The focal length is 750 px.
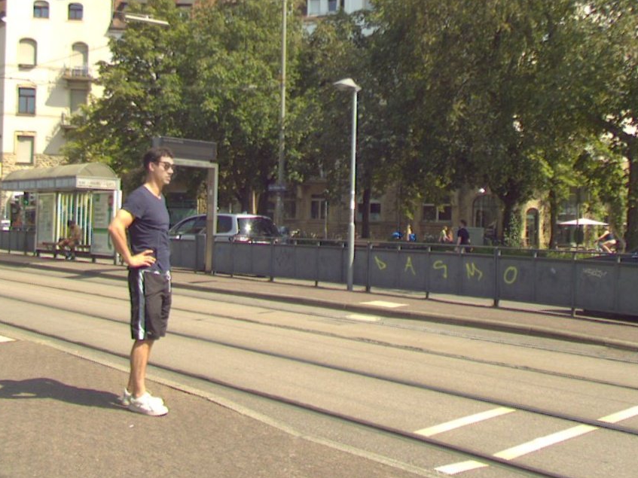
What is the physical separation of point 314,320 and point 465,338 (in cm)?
308

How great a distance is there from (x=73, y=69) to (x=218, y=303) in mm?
44017

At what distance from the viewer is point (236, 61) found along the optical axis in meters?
34.4

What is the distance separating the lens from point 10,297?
55.9 ft

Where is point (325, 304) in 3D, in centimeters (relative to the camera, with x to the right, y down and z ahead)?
(10, 128, 1530)

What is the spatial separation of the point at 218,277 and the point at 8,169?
1580 inches

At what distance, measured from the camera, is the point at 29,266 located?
25.7 m

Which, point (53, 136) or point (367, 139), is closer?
point (367, 139)

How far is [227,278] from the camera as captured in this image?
1795cm

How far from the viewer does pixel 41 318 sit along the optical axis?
43.3 feet

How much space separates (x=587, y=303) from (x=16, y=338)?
8.35 meters

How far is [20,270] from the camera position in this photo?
83.3ft

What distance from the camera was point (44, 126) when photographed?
5320 centimetres

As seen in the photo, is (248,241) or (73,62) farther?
(73,62)

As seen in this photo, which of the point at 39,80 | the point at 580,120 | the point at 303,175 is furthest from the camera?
the point at 39,80

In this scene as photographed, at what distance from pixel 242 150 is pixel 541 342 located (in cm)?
2229

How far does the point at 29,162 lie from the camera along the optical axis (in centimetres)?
5316

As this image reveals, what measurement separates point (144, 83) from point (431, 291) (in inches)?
1150

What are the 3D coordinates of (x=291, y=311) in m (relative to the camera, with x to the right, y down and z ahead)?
(-0.52, 1.27, 13.72)

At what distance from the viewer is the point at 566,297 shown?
11.8 metres

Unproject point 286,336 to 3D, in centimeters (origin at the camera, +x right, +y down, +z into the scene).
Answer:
(-50, 144, 1146)

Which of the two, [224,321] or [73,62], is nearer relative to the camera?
[224,321]

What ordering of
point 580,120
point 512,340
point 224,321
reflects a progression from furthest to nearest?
point 580,120, point 224,321, point 512,340
